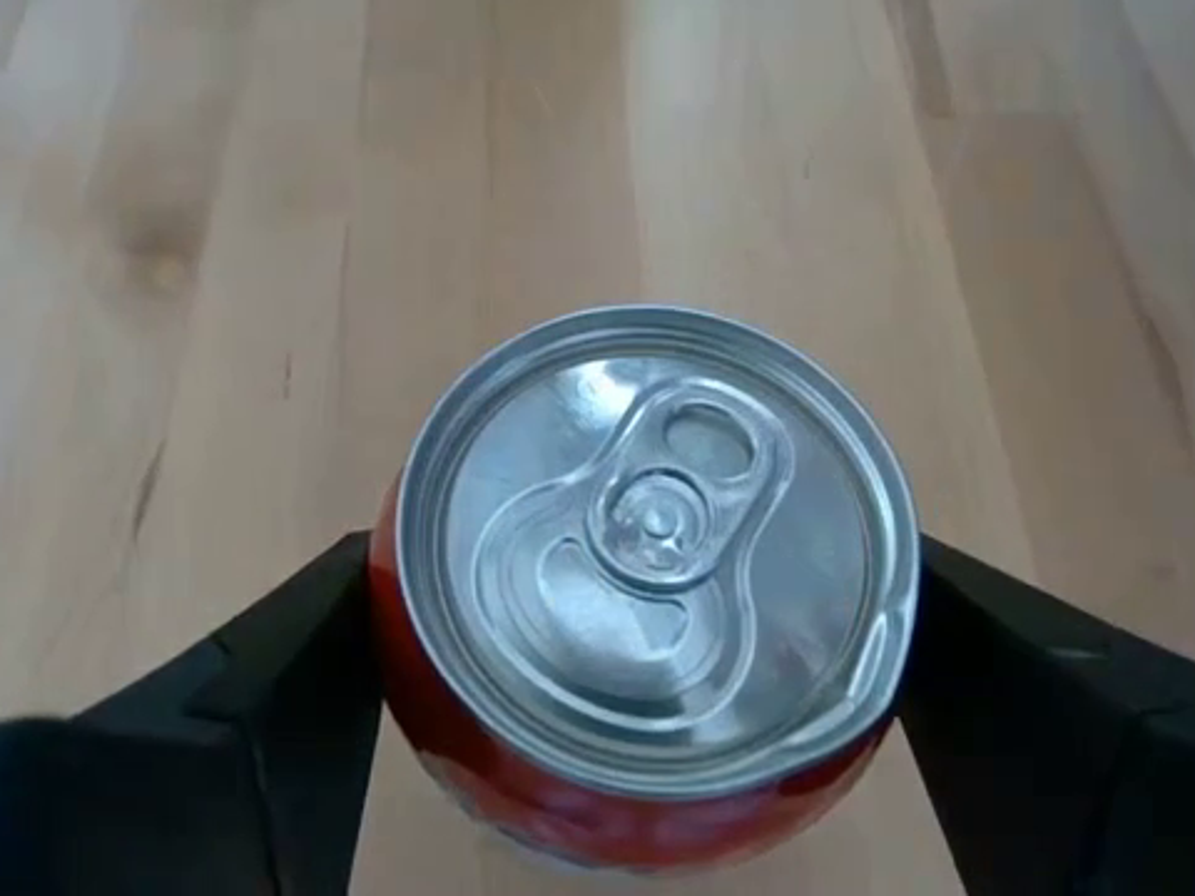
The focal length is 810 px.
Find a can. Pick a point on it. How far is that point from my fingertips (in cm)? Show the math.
Where the fingertips would meet: at (632, 586), depth ≈ 10.9 cm
Can: at (646, 558), depth ≈ 8.5 cm
Ahead = object depth − fingertip depth = 8.5 − 10.9 = -2.4 cm
Right of the fingertips ≈ -0.1 cm
Down from the fingertips ≈ -0.7 cm
Straight-line distance = √(ahead² + right² + down²) = √((-2.4)² + (-0.1)² + (-0.7)²) = 2.5 cm
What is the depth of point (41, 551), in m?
0.227
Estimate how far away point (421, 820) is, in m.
0.191
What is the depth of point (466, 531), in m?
0.086
